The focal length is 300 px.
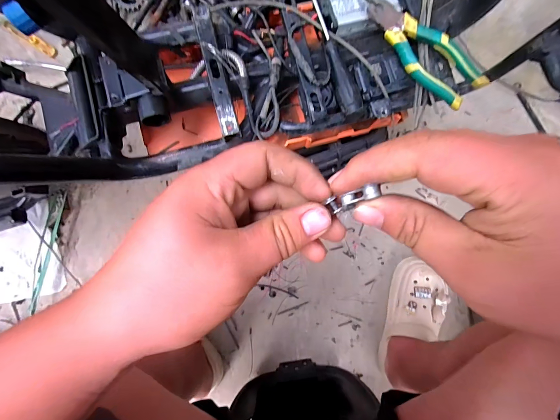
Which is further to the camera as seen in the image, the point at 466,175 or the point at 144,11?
the point at 144,11

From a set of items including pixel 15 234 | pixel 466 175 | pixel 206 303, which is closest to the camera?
pixel 466 175

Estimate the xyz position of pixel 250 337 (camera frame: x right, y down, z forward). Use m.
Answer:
(-0.065, 0.285, 0.672)

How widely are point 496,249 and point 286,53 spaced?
410 millimetres

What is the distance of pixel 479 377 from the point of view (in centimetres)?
28.3

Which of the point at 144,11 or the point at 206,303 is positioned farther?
the point at 144,11

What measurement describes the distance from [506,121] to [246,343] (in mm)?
798

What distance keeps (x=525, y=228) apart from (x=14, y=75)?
60.1cm

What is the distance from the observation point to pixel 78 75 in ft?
1.324

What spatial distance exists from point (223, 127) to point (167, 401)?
31.8 centimetres

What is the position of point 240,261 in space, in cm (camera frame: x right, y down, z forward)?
(-1.8, 2.4, 13.7)

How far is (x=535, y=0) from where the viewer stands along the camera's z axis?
0.719m

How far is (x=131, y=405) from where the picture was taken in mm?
265

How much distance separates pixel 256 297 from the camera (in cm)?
67.9

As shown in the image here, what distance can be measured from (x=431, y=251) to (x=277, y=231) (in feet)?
0.237

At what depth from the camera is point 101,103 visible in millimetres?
390

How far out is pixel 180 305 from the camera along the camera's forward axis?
5.19 inches

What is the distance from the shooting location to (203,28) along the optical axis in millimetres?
405

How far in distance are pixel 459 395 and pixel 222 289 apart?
0.976 feet

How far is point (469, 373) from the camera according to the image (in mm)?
300

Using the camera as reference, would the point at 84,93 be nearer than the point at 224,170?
No

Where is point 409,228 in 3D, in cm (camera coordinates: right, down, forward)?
(6.1, 0.9, 14.0)

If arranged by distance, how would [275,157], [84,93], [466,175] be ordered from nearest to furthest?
[466,175] < [275,157] < [84,93]
